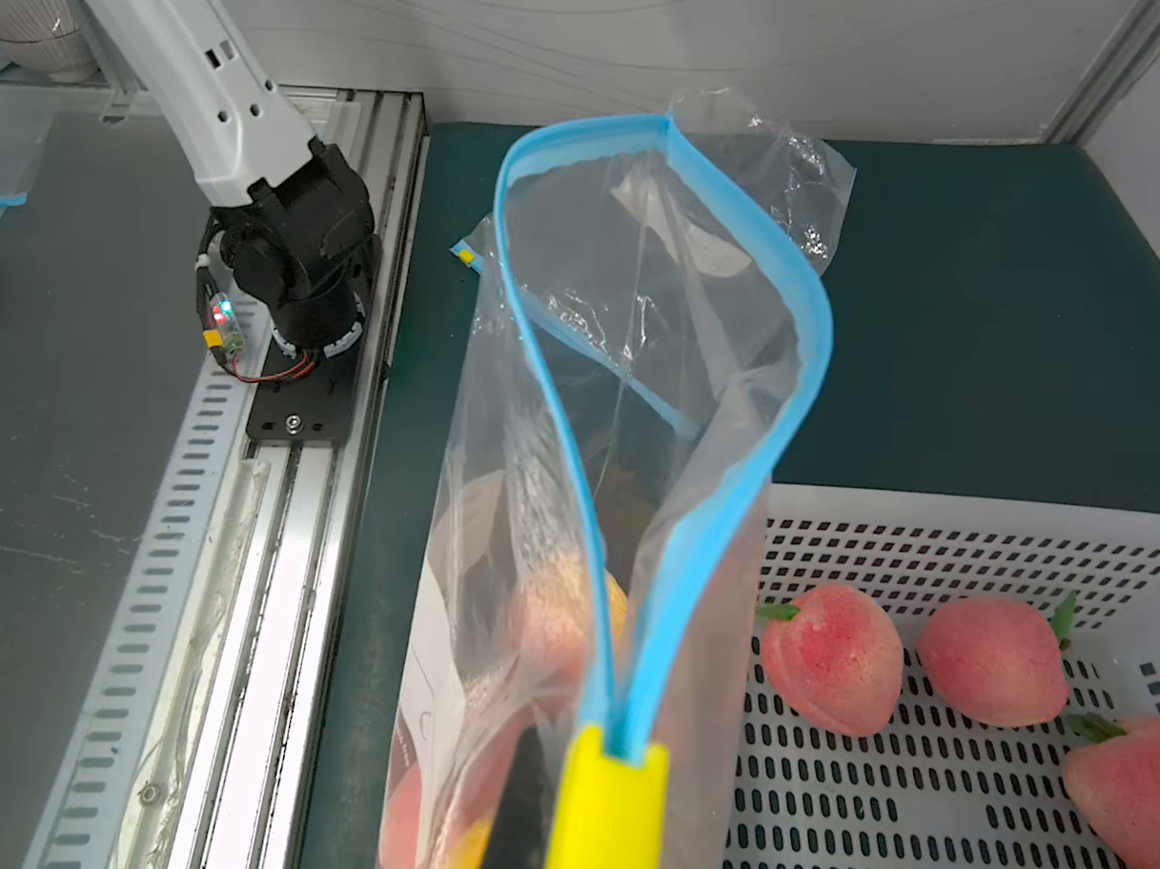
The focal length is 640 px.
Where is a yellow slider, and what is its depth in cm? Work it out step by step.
Location: (605, 831)
Opposite edges: (554, 824), (662, 845)
Size in the image = sqrt((662 - 554)^2 + (845 - 824)^2) = 110 px
Actual size ≈ 1.2 cm
Distance = focal length * actual size / size in the image = 640 * 1.2 / 110 = 7.0 cm
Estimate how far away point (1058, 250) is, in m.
0.65
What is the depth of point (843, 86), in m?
0.66
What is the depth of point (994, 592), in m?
0.39
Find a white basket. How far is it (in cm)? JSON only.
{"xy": [998, 515], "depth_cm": 34.8}
